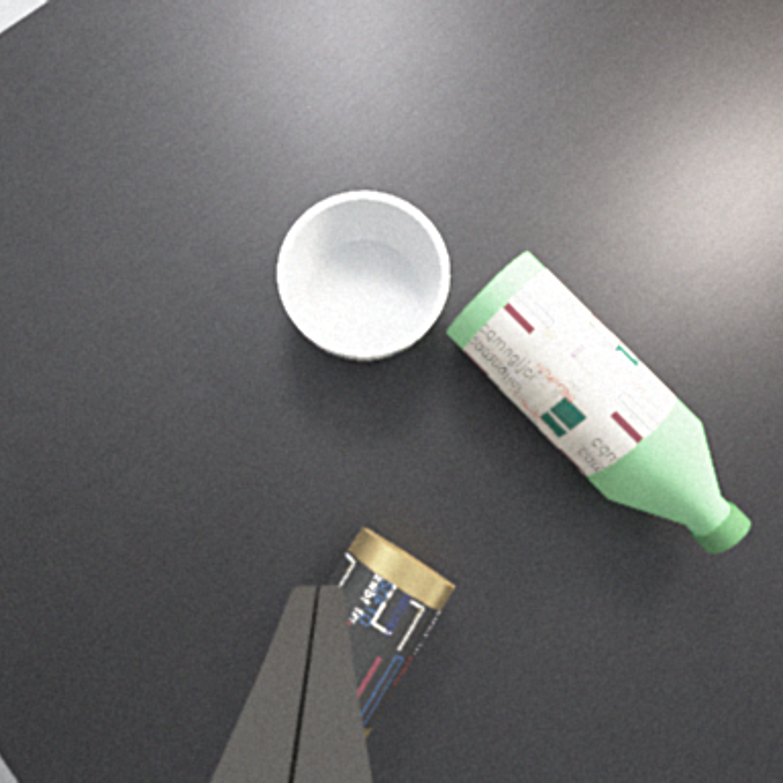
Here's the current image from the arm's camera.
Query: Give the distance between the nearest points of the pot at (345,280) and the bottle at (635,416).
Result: roughly 10 mm
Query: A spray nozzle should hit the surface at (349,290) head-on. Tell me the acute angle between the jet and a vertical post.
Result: roughly 0°
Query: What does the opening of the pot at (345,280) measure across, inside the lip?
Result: roughly 96 mm
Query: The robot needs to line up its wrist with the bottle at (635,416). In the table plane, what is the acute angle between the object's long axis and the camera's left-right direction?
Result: roughly 47°
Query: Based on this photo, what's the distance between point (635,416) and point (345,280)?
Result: roughly 203 mm
